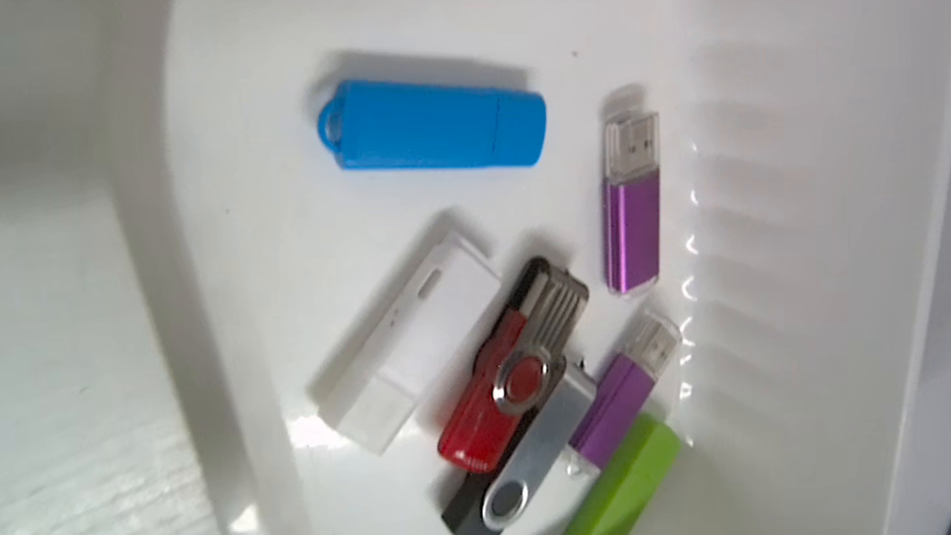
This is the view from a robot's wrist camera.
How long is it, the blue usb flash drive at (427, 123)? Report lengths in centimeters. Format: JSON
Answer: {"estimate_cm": 5.5}
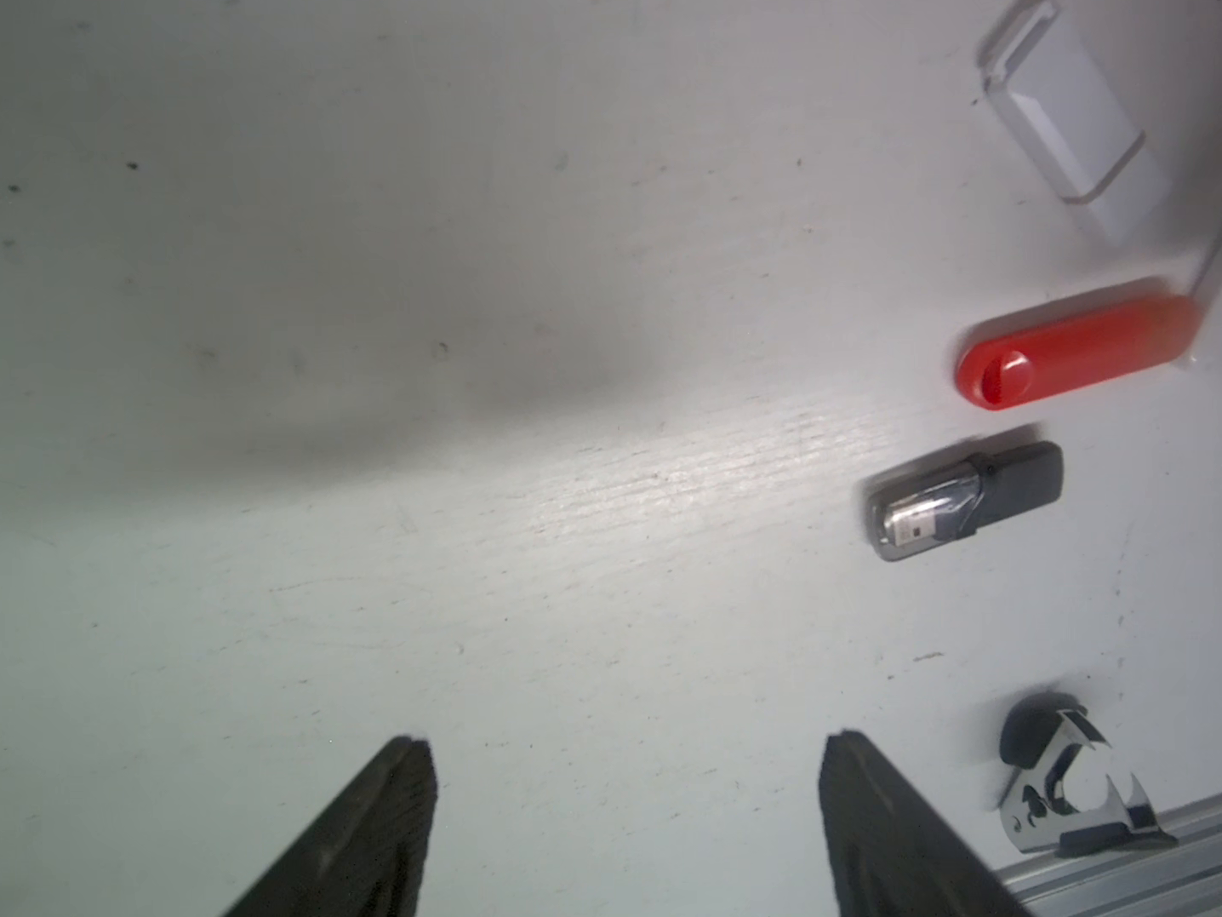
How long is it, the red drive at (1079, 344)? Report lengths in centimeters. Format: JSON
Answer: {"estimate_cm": 6.9}
